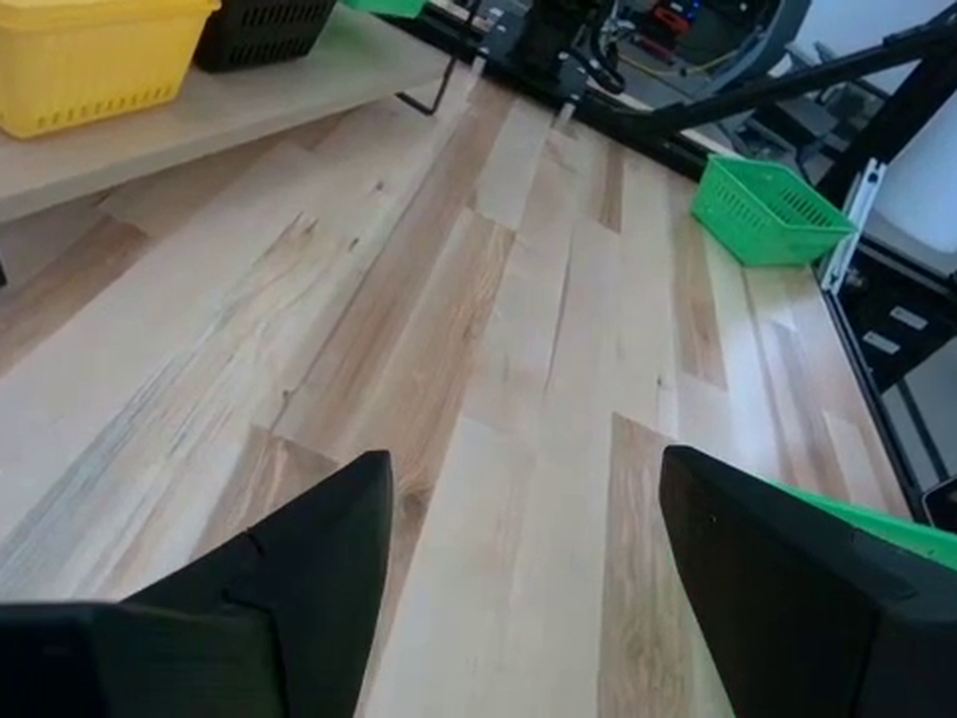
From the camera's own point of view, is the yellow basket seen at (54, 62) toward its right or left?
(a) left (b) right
(a) left
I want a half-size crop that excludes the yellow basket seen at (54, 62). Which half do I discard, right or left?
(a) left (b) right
(a) left
